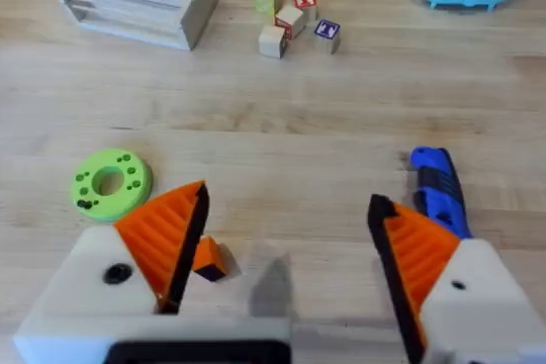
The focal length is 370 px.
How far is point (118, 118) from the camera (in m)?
0.487
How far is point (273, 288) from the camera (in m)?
0.401
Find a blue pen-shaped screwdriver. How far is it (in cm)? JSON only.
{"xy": [440, 194], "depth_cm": 40.0}
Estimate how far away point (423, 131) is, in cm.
47.2
